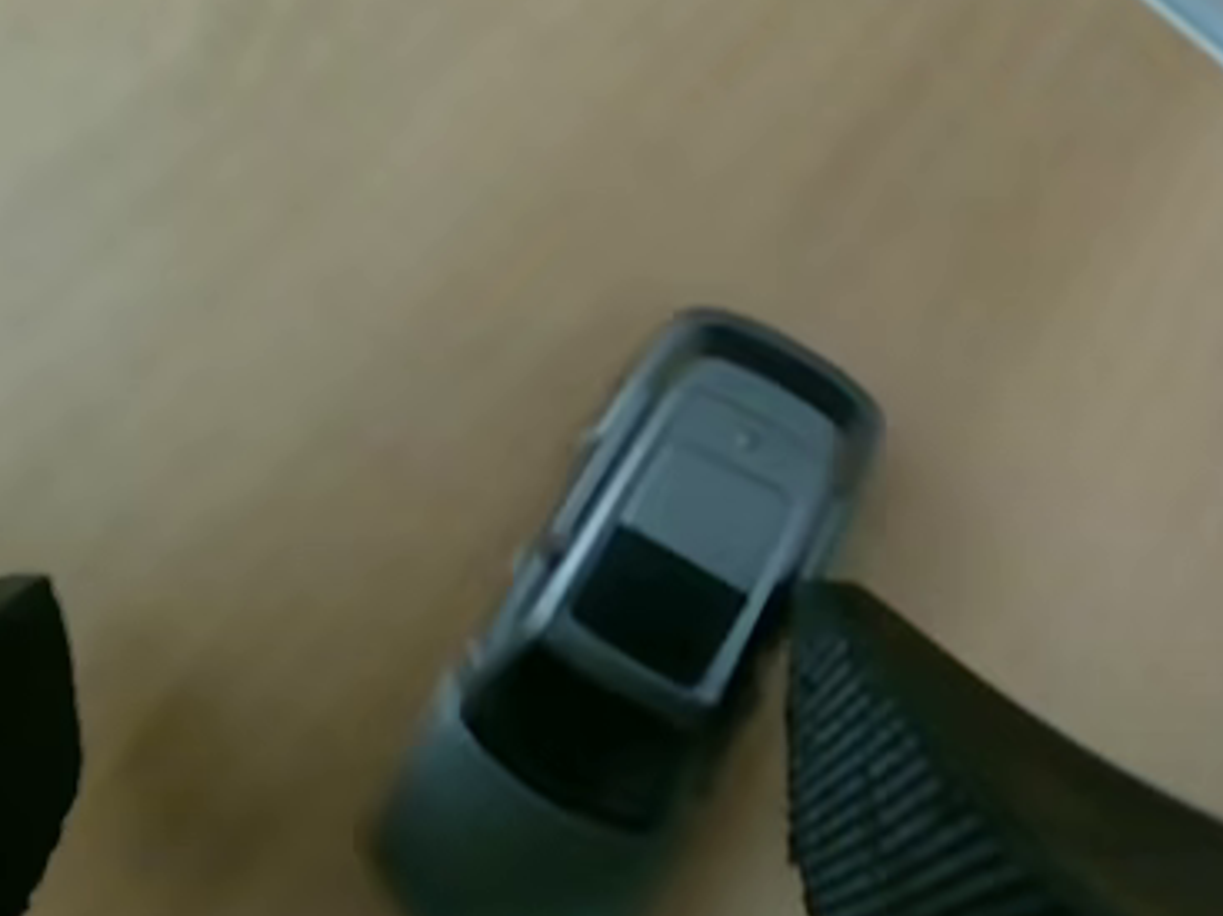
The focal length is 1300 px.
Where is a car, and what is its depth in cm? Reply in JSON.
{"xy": [561, 757], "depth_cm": 11.6}
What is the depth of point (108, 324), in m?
0.138
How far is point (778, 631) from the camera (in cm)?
12.0
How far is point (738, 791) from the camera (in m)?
0.134
